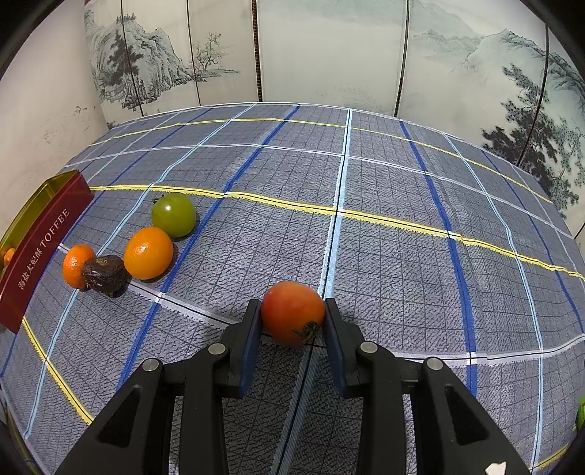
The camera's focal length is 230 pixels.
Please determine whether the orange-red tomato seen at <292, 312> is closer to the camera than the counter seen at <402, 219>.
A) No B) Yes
B
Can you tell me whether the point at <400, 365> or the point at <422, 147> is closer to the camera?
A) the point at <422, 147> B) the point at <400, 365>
B
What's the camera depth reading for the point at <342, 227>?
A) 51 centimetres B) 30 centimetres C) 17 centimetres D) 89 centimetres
C
